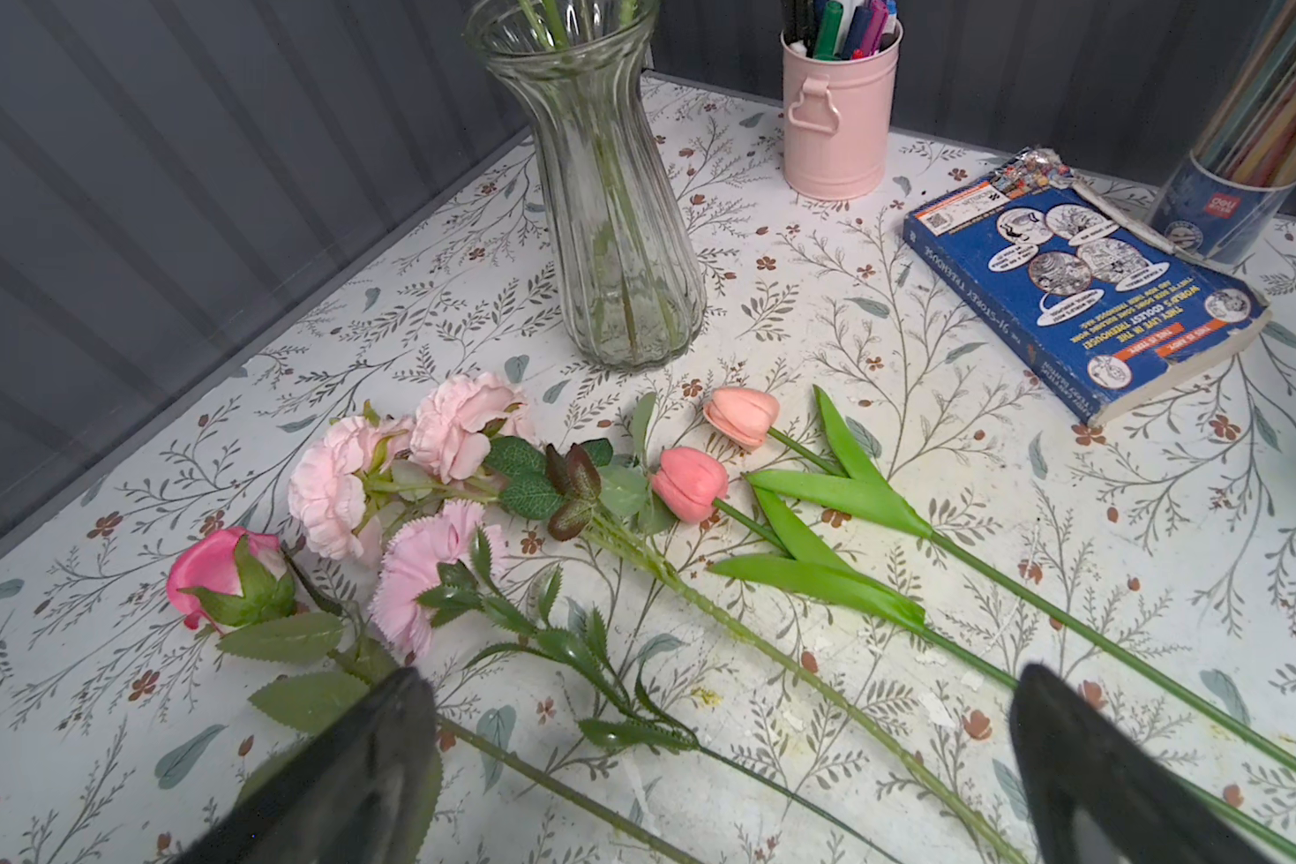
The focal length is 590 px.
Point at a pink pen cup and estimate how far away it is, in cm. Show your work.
Pixel: (835, 99)
Endpoints: (784, 113), (890, 112)
Span in pixels = √((890 − 784)² + (113 − 112)²) = 106 px
Actual span ≈ 8.5 cm
Depth = focal length × actual span ÷ span in pixels = 590 × 8.5 ÷ 106 = 47.3 cm
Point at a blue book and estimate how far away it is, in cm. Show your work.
Pixel: (1112, 311)
Endpoints: (991, 172), (1191, 377)
Span in pixels = √((1191 − 991)² + (377 − 172)²) = 286 px
Actual span ≈ 19.7 cm
Depth = focal length × actual span ÷ span in pixels = 590 × 19.7 ÷ 286 = 40.6 cm
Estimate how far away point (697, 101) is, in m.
0.65
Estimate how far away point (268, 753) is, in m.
0.30
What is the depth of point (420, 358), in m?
0.45
